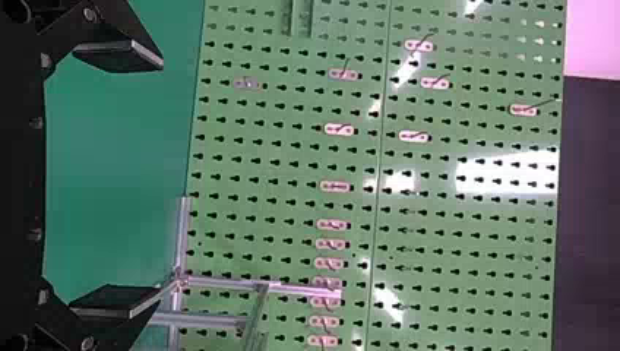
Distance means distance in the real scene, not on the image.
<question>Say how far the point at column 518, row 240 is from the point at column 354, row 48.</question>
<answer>It's about 67.2 cm.</answer>
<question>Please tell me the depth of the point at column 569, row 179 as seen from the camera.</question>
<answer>The camera is 91.3 cm from the point at column 569, row 179.</answer>
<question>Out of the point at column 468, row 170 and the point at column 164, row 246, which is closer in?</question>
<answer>The point at column 164, row 246 is closer to the camera.</answer>
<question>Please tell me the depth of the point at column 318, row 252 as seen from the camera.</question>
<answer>About 81.2 cm.</answer>
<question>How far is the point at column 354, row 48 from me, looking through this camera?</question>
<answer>Maybe 83.9 cm.</answer>
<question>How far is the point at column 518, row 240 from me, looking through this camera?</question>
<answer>The depth is 83.4 cm.</answer>
